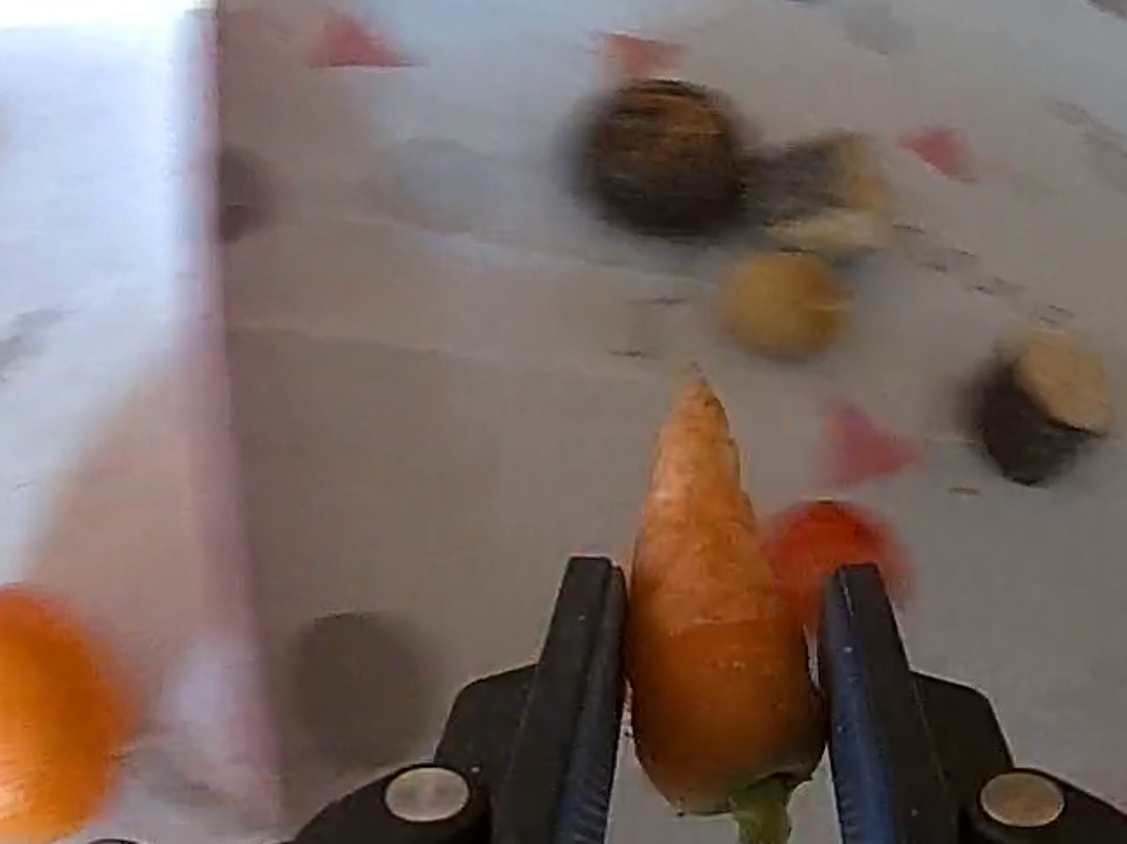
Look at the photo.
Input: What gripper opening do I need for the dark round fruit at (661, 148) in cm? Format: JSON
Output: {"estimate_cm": 4.3}
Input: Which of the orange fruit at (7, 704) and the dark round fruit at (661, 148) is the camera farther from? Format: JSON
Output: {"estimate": "dark round fruit"}
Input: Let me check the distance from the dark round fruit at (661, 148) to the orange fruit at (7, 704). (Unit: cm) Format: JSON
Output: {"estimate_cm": 19.5}
